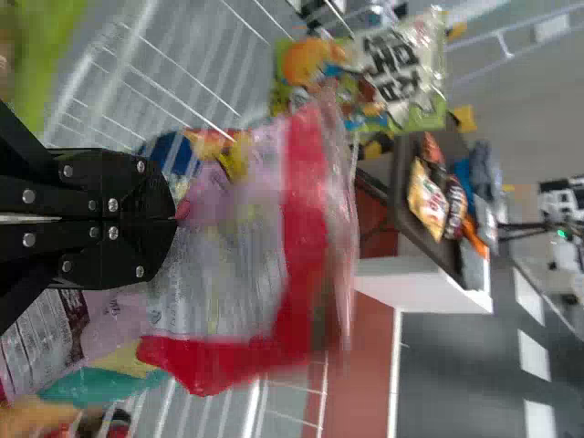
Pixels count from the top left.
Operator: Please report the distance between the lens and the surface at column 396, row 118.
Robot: The camera is 40.7 cm from the surface at column 396, row 118.
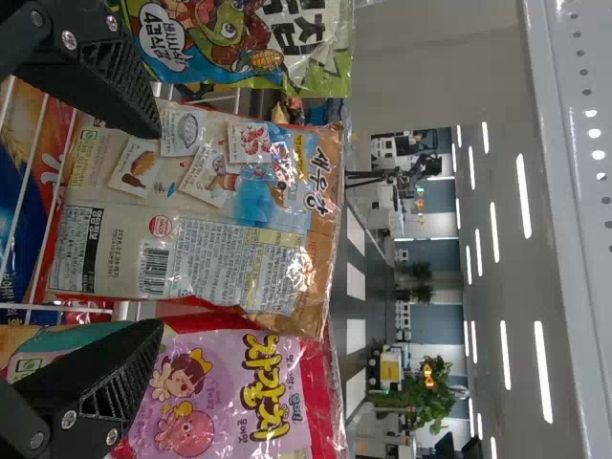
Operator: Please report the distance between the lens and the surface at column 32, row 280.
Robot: The camera is 27.0 cm from the surface at column 32, row 280.
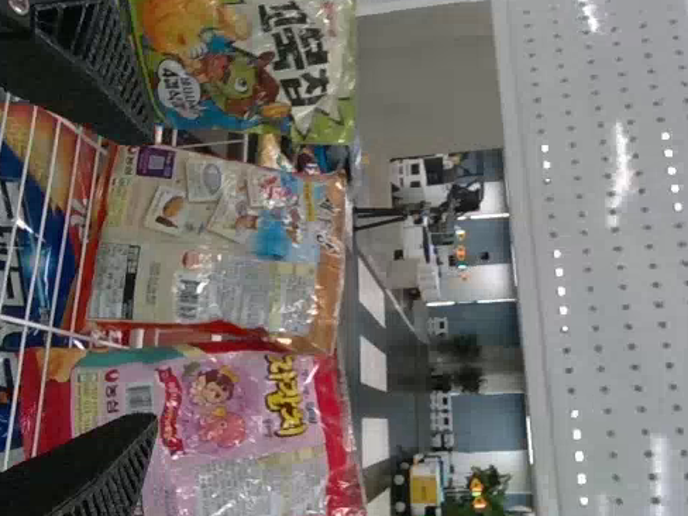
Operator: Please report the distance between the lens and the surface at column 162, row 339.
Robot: The camera is 47.7 cm from the surface at column 162, row 339.
